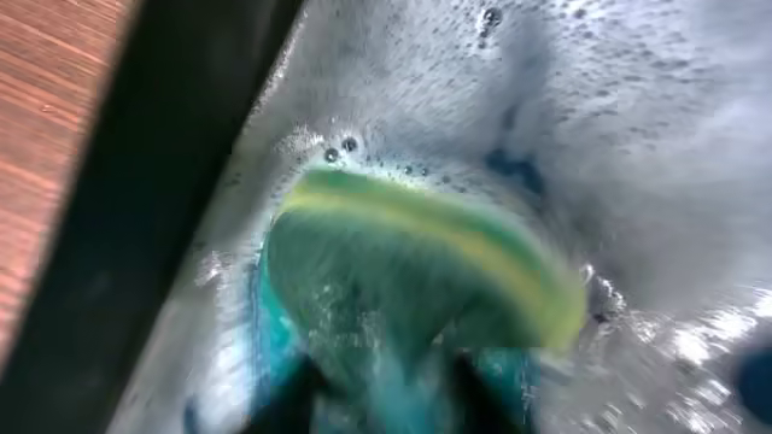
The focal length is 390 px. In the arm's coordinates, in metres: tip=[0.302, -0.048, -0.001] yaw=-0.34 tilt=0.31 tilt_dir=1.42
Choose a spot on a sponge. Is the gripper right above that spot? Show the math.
Sponge: pixel (410, 265)
Where the gripper would land: (386, 335)
Offset right in the picture: about 0.006 m
Offset up in the picture: about 0.021 m
Picture right, in the arm's axes = (cos(yaw), sin(yaw)) = (cos(-0.34), sin(-0.34)) = (0.943, -0.333)
Picture up, in the arm's axes = (-sin(yaw), cos(yaw)) = (0.333, 0.943)
Move = offset right * picture right + offset up * picture up = 0.006 * (0.943, -0.333) + 0.021 * (0.333, 0.943) = (0.013, 0.018) m
New position = tip + move = (0.302, -0.048) + (0.013, 0.018) = (0.315, -0.030) m
Length of the move = sqrt(0.013^2 + 0.018^2) = 0.022 m
Lined up (within 0.02 m)? 0.022 >= 0.02, so no
